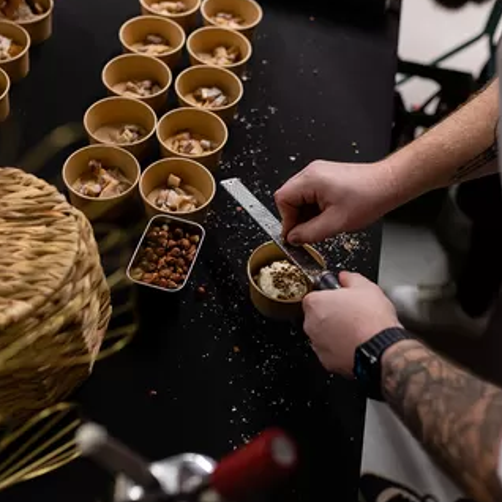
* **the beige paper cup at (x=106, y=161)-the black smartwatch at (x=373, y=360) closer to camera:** The black smartwatch.
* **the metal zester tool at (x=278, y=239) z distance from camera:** 4.4 ft.
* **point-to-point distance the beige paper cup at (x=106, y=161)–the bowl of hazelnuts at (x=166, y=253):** 0.5 ft.
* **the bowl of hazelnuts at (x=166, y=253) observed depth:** 4.4 ft.
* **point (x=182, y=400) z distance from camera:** 4.1 ft.
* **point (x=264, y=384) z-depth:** 4.2 ft.
